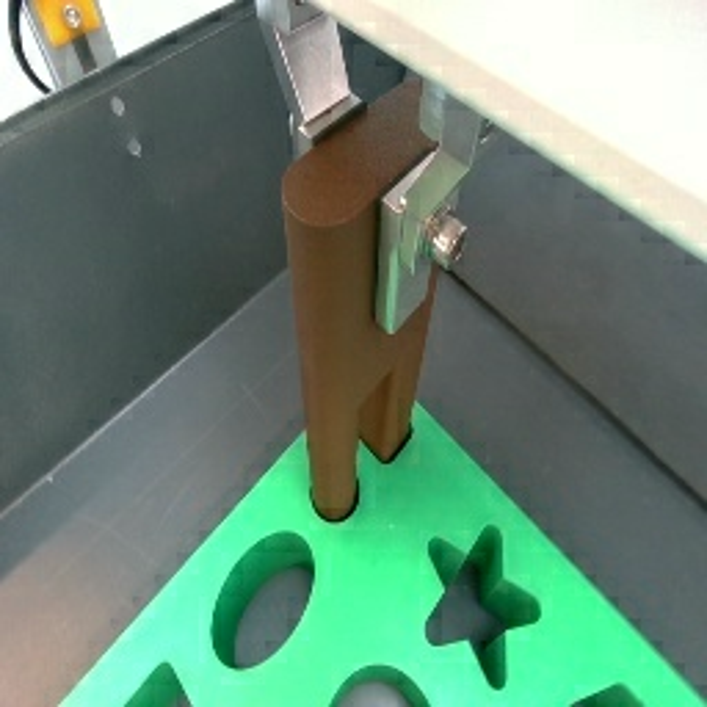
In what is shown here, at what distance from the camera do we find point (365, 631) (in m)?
0.20

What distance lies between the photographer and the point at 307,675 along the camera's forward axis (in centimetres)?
19.3

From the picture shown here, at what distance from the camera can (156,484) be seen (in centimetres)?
28.7

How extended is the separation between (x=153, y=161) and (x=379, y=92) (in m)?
0.20

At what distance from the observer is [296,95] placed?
120 millimetres

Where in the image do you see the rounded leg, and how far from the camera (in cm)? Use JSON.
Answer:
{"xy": [338, 332], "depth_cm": 13.5}

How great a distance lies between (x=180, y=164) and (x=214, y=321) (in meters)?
0.09

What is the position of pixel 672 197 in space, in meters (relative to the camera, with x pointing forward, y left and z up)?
(0.060, -0.046, 0.017)

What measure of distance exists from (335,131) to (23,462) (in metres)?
0.28

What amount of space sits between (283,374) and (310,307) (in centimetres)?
20.1

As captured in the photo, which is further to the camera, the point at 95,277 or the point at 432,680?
the point at 95,277

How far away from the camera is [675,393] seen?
27.8cm

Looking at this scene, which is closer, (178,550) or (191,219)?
(178,550)

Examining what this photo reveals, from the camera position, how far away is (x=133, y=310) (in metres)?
0.30

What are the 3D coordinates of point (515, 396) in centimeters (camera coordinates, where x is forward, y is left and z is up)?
(31.3, -12.4, -2.4)

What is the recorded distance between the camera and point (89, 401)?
0.29 meters

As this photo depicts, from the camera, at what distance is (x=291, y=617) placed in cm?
24.5

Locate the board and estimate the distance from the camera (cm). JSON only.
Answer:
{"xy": [360, 595], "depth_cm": 20.8}

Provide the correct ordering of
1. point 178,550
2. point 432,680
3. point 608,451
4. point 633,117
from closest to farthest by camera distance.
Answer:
point 633,117, point 432,680, point 178,550, point 608,451
